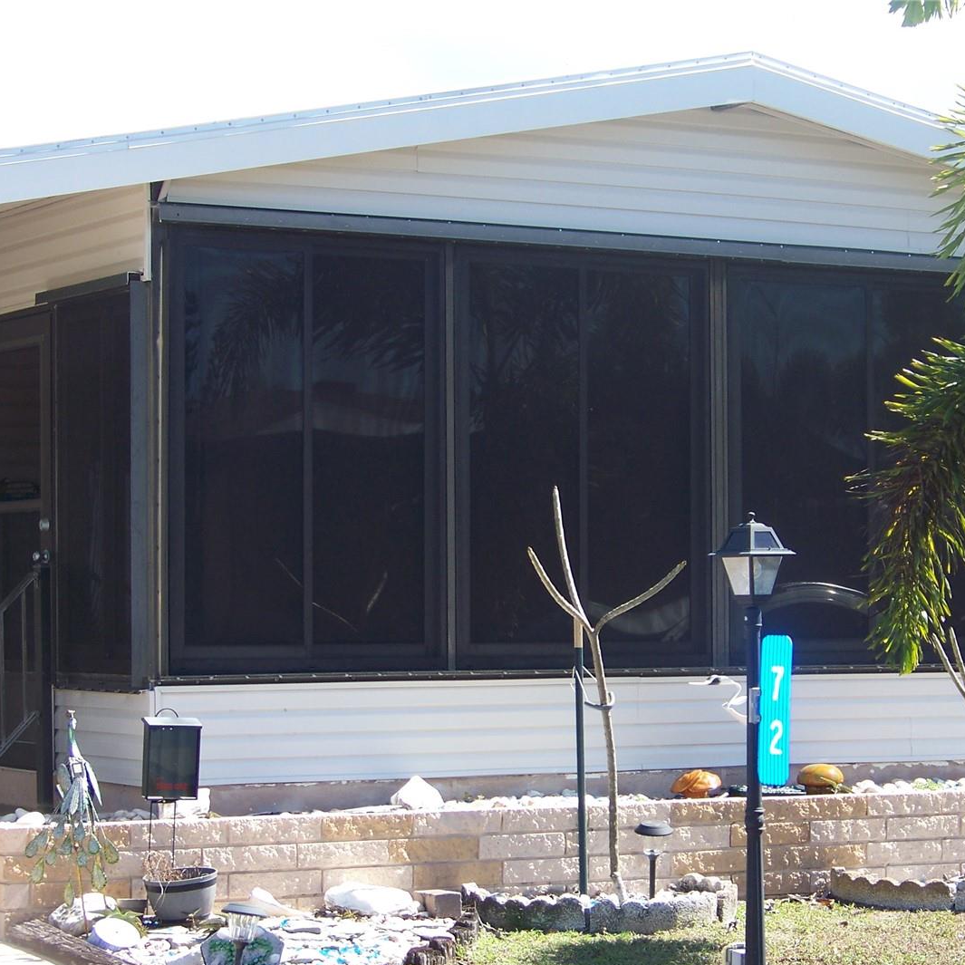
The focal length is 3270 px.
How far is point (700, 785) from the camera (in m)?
14.032
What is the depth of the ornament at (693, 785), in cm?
1410.0
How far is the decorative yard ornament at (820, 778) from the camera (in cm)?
1440.0
